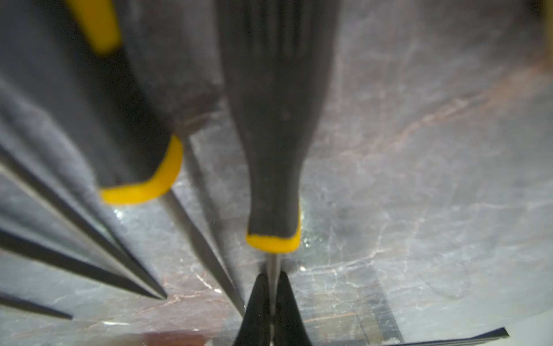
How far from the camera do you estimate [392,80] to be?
0.04 metres

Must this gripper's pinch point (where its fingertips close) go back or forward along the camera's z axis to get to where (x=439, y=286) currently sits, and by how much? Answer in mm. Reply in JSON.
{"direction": "forward", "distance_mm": 33}

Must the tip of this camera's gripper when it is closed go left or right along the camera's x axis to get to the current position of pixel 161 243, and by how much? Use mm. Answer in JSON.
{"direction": "left", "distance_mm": 42}

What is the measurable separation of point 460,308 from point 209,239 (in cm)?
23.1

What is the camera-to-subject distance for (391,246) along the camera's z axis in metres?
0.09

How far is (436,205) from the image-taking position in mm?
71

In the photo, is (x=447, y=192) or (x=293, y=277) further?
(x=293, y=277)

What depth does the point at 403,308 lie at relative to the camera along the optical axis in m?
0.16

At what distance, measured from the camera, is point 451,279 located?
0.399 feet

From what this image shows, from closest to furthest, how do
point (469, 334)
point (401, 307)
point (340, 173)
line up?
point (340, 173) → point (401, 307) → point (469, 334)

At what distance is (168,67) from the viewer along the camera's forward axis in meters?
0.04

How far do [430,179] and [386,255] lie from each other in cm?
4.8

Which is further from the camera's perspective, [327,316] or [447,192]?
[327,316]

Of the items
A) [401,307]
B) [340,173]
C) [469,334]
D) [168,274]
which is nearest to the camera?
[340,173]

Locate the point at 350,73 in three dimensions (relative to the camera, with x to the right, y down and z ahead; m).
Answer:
(0.016, -0.019, 0.040)

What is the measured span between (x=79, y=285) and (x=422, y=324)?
11.36 inches

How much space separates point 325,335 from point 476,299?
0.436 feet

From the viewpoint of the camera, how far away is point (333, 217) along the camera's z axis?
0.07 m

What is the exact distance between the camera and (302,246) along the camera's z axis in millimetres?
83

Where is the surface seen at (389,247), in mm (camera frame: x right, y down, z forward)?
(54, 32, 89)

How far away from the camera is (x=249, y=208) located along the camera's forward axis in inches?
2.53

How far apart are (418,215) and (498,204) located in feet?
0.10

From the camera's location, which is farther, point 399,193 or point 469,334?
point 469,334

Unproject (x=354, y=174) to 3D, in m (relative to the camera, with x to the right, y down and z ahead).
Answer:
(0.025, 0.001, 0.058)

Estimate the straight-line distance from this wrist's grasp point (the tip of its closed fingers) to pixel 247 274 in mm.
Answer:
13

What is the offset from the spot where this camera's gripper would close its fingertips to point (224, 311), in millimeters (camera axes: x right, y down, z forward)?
(-32, 36, 33)

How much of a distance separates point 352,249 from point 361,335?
7.66 inches
